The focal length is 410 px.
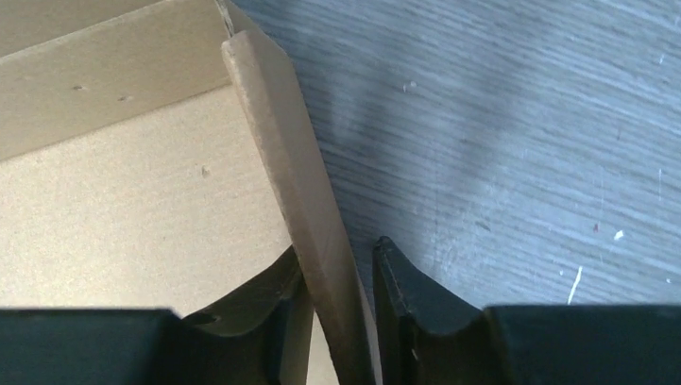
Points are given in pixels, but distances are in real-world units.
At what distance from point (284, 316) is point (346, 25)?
0.332 feet

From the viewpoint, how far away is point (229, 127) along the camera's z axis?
0.147 m

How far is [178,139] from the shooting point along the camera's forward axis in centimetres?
15.0

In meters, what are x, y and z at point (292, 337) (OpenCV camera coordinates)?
(-0.010, 0.031, 0.088)

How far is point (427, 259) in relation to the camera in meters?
0.153

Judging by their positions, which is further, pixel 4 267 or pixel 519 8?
pixel 4 267

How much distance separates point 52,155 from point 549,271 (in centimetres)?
19.1

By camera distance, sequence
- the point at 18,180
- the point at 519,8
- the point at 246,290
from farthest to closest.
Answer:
1. the point at 18,180
2. the point at 519,8
3. the point at 246,290

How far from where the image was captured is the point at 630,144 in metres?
0.138

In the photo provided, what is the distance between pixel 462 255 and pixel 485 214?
0.018 meters

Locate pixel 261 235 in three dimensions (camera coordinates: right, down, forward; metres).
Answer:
(-0.030, 0.016, 0.155)

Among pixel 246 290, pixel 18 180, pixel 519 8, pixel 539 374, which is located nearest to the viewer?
pixel 539 374

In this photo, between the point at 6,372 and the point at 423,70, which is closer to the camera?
the point at 6,372

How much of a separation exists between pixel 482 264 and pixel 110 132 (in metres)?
0.146

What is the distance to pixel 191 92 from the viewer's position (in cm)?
14.3

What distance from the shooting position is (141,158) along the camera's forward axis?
15.2 centimetres

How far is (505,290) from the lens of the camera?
0.501 feet

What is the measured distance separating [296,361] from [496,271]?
90 millimetres

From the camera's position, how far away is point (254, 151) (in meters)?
0.148

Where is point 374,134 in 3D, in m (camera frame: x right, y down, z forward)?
(0.012, -0.021, 0.145)

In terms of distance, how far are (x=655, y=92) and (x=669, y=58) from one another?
0.011 metres

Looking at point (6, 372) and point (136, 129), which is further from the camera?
point (136, 129)

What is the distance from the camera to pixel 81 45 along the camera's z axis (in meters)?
0.113
